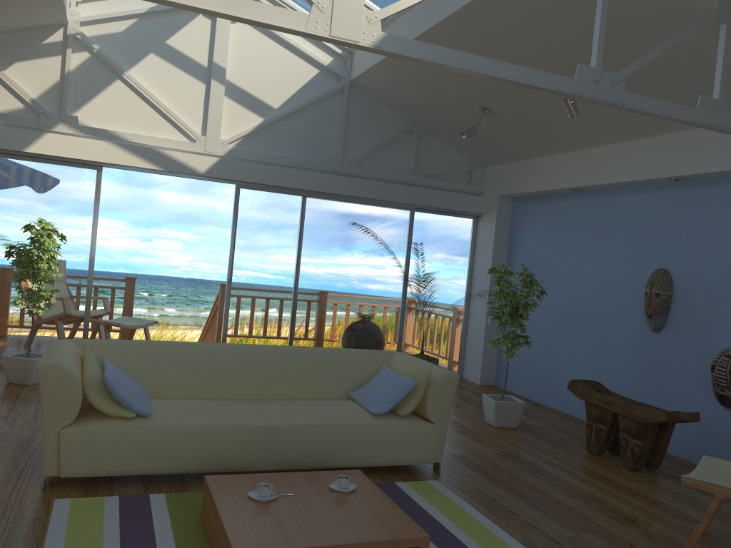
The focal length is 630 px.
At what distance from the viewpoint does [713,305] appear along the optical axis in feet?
15.8

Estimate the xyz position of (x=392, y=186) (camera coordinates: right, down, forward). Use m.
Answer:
(0.31, -0.98, 7.11)

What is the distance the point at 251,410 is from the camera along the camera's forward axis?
12.4 feet

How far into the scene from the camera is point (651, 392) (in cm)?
529

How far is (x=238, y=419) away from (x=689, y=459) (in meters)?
3.54

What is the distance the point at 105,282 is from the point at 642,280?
1000 cm

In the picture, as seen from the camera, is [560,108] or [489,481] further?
[560,108]

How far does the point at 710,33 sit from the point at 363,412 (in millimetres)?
3131

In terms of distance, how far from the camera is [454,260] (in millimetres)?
7592

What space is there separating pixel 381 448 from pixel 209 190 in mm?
9974

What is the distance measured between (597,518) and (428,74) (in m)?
4.11

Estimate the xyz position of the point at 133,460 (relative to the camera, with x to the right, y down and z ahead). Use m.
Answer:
(-1.21, 0.97, 3.29)

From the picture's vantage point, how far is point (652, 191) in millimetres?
5449

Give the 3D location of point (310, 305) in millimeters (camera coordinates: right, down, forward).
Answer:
(-603, 338, 6899)

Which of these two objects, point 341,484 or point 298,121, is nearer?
point 341,484

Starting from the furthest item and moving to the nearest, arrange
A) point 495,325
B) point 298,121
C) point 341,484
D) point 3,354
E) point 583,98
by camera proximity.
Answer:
point 495,325 > point 298,121 > point 3,354 > point 583,98 > point 341,484

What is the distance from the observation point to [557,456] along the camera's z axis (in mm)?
4680

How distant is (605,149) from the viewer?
226 inches

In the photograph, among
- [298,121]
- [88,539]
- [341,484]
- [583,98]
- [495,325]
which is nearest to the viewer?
[88,539]

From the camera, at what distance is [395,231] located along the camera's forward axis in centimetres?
723

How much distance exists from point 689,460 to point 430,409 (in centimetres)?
236

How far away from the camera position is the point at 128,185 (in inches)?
484
